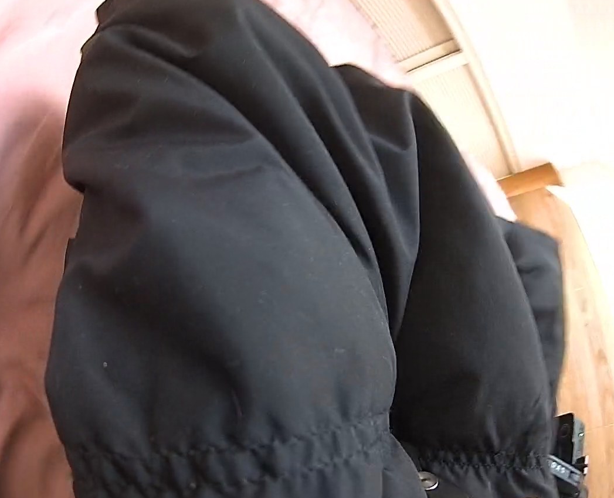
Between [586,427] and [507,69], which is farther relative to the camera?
[507,69]

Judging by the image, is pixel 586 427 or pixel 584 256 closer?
pixel 586 427

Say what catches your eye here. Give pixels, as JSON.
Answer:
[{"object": "black padded jacket", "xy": [230, 247]}]

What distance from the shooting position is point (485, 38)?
1007 millimetres

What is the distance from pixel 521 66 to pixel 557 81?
0.166 metres

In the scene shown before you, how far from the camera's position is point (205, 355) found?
0.051 metres

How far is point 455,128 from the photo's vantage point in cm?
139.2

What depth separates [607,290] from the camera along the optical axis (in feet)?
3.328

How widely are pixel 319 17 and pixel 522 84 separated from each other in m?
0.960

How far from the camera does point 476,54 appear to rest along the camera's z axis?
107.1cm

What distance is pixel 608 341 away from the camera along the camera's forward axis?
0.927 metres

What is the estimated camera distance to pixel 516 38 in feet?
3.152

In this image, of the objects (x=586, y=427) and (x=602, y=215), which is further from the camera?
(x=602, y=215)

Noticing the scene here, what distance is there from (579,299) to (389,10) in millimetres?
1239

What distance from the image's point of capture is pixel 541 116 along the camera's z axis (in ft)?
3.969

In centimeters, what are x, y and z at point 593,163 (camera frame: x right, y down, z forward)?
(129.8, -47.7, 127.1)

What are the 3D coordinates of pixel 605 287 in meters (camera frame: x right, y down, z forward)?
(1.121, 0.082, 1.025)

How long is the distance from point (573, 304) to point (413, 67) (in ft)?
3.505
